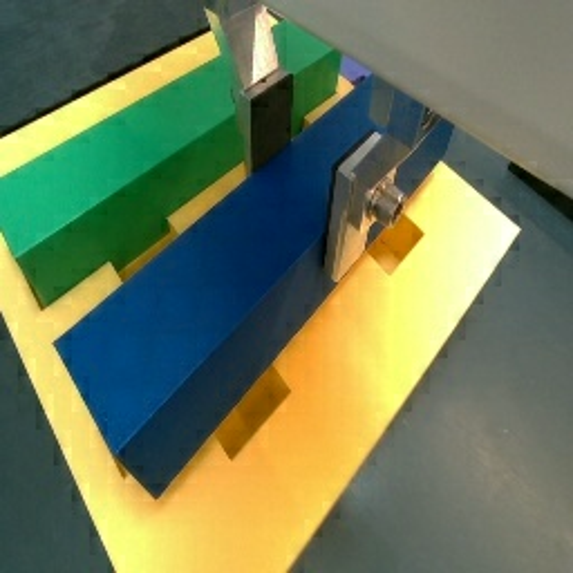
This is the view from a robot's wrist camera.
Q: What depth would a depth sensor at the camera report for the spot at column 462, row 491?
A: 18.7 centimeters.
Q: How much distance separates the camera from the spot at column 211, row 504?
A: 13.0 centimeters.
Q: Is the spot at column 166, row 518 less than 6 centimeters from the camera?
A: No.
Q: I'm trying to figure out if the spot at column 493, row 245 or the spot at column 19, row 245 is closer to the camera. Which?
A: The spot at column 19, row 245.
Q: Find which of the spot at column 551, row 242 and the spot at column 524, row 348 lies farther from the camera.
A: The spot at column 551, row 242.
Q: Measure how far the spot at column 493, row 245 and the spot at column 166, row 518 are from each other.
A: 18.9 centimeters.
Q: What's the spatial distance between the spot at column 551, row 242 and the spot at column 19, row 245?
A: 34.1 centimeters.
